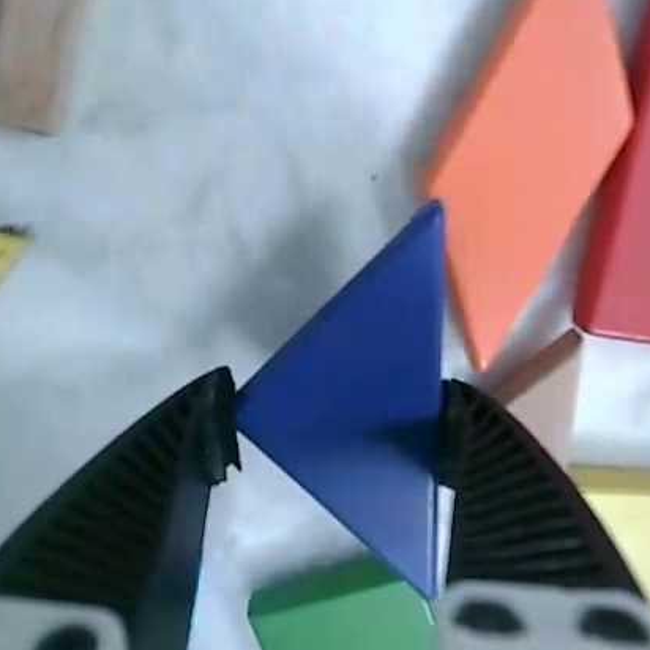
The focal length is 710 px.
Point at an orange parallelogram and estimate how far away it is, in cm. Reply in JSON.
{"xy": [532, 139], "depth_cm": 11.3}
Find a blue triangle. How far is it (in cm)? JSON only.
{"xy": [358, 393], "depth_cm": 11.1}
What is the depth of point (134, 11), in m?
0.111
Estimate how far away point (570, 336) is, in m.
0.125
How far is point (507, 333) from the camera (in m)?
0.124
